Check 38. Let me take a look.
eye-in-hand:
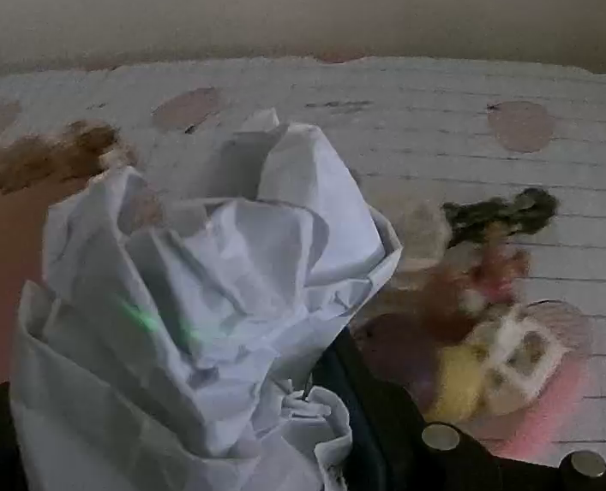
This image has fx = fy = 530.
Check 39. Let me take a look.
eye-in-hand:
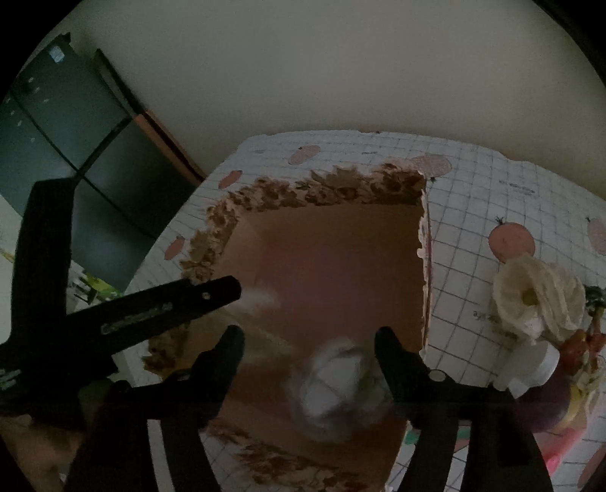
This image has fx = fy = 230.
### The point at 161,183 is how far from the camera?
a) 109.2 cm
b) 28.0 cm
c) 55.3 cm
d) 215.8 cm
a)

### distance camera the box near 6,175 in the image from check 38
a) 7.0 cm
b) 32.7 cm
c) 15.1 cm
b)

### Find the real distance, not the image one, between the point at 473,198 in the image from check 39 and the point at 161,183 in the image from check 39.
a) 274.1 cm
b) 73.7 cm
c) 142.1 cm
c)

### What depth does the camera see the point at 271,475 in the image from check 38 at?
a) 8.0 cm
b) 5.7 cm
a)

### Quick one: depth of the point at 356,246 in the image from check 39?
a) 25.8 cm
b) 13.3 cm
a)

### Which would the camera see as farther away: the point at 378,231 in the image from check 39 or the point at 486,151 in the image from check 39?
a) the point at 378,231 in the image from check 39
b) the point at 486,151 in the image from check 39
b)

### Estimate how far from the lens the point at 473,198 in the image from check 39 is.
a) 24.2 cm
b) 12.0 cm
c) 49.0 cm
a)

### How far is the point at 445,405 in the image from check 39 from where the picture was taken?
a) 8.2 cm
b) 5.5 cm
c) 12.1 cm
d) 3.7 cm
b)

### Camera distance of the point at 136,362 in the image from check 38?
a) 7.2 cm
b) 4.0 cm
a)

